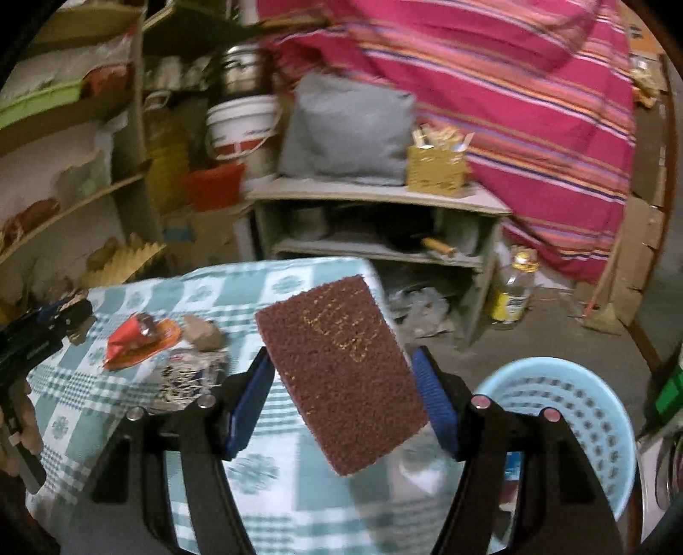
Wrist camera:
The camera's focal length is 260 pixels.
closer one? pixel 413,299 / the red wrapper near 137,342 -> The red wrapper near 137,342
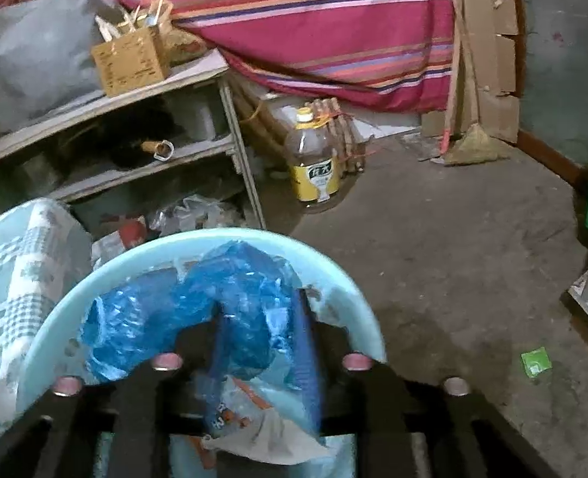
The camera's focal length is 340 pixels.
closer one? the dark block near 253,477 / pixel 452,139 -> The dark block near 253,477
